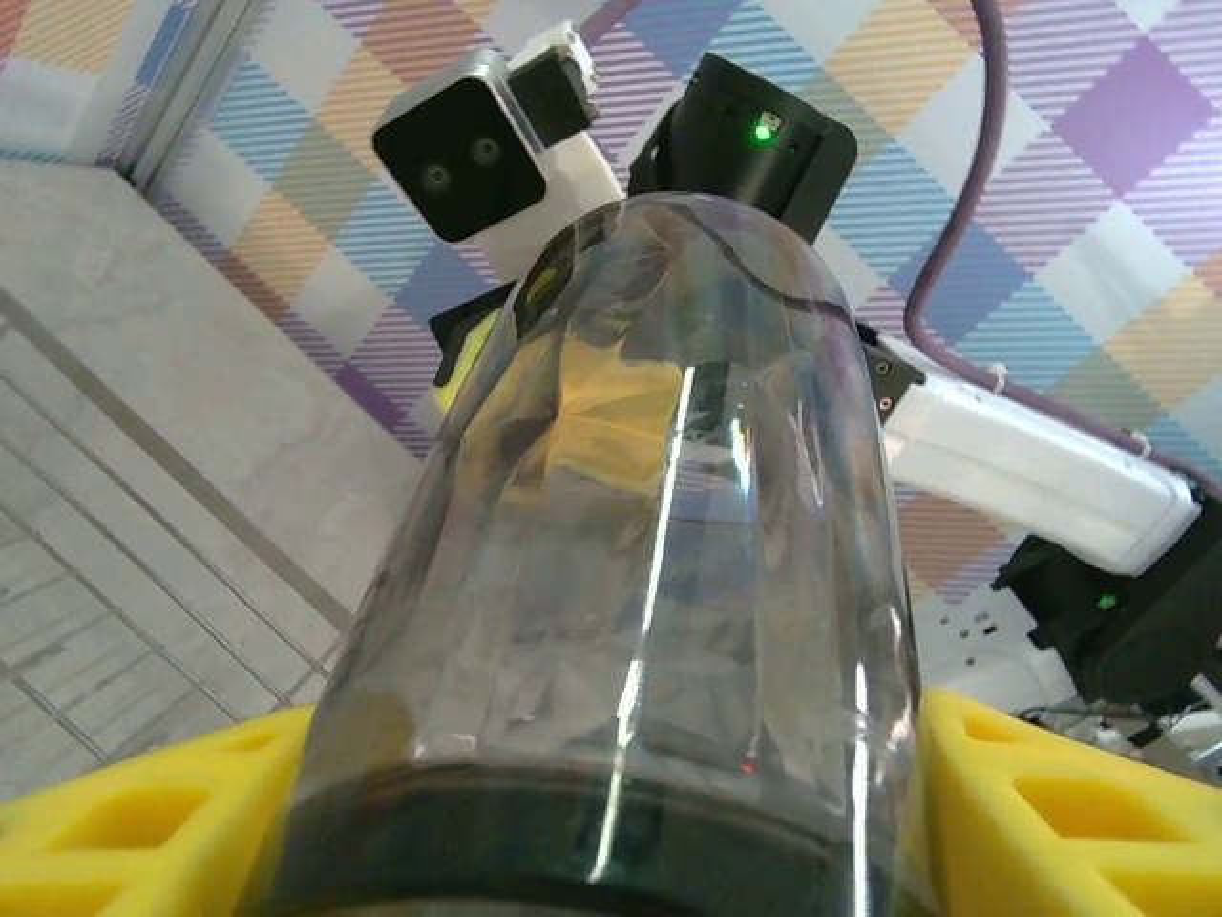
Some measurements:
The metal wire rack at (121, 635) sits forty-two centimetres from the camera.
